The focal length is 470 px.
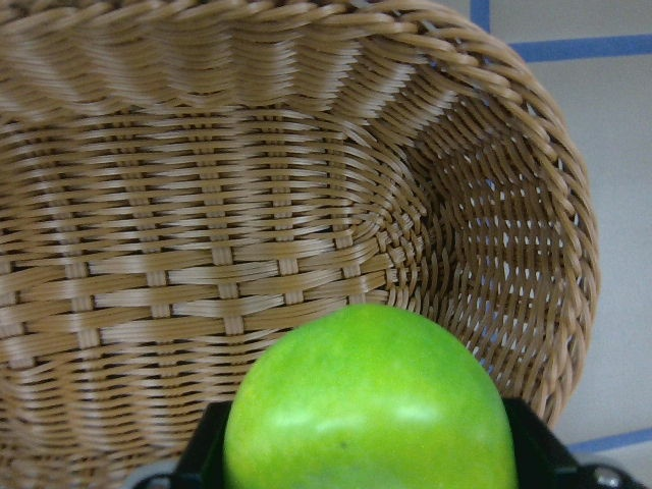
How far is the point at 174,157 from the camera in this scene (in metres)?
0.216

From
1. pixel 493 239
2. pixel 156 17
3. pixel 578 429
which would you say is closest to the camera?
pixel 156 17

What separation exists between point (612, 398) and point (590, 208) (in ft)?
0.588

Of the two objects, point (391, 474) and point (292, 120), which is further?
point (292, 120)

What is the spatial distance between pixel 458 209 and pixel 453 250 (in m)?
0.024

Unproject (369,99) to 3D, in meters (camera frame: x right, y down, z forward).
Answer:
(0.018, -0.064, 0.208)

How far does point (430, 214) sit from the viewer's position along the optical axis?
9.68 inches

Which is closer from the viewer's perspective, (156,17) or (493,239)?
(156,17)

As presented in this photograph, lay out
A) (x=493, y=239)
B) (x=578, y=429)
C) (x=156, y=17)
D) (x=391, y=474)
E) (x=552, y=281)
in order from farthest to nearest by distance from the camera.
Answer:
1. (x=578, y=429)
2. (x=493, y=239)
3. (x=552, y=281)
4. (x=156, y=17)
5. (x=391, y=474)

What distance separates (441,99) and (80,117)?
0.155 metres

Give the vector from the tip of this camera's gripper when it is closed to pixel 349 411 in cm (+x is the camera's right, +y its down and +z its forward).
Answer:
(-0.7, -2.0, -5.3)

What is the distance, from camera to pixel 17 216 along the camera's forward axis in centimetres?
21.0

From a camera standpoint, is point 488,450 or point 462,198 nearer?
point 488,450

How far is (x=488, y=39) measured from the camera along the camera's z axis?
0.549ft

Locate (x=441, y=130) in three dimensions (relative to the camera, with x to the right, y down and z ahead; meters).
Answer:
(0.051, -0.051, 0.213)

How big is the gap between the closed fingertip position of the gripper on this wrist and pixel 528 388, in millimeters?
96

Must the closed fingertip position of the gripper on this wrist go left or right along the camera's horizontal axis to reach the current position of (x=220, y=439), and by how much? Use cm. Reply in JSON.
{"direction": "left", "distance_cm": 4.1}

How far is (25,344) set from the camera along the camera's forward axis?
21.7 cm

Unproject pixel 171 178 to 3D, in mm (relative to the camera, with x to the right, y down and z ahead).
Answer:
(-72, -30, 217)

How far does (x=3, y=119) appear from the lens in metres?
0.197

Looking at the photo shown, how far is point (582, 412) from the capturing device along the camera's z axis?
30.5 cm

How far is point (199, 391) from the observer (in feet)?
0.786

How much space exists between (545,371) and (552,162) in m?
0.091

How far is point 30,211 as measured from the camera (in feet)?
0.685

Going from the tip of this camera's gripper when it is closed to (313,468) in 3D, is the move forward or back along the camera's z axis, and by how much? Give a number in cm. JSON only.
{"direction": "back", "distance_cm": 5.3}

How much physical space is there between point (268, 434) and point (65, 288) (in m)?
0.151

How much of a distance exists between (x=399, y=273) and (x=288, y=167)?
3.15 inches
